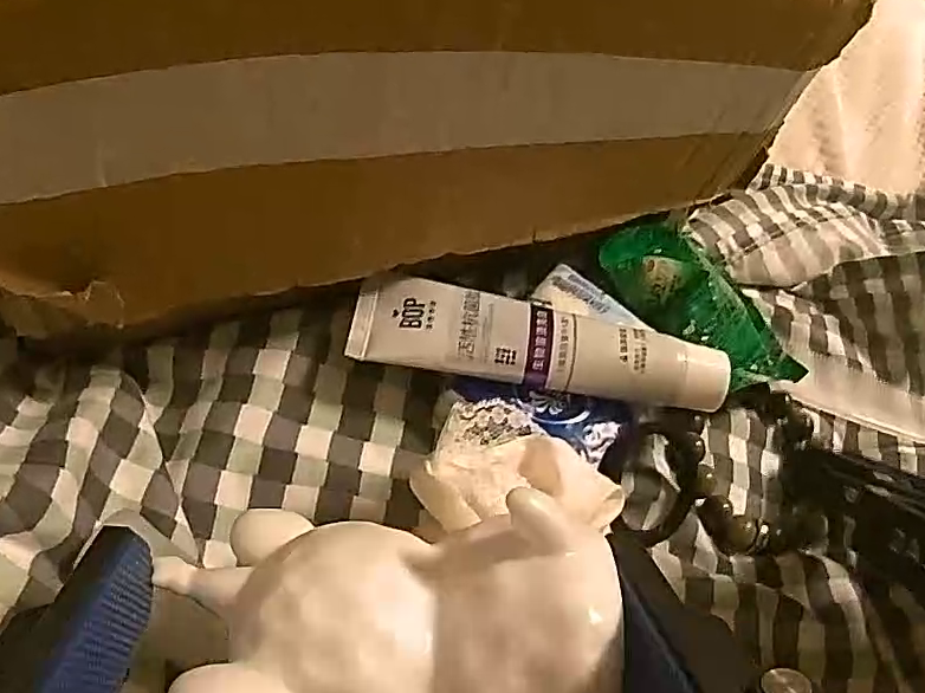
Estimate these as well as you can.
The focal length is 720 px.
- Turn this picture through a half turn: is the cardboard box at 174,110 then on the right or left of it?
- Right.
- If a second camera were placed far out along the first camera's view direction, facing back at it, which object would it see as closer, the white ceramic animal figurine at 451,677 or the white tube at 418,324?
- The white tube.
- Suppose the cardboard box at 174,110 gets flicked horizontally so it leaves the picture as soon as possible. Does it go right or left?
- Left.
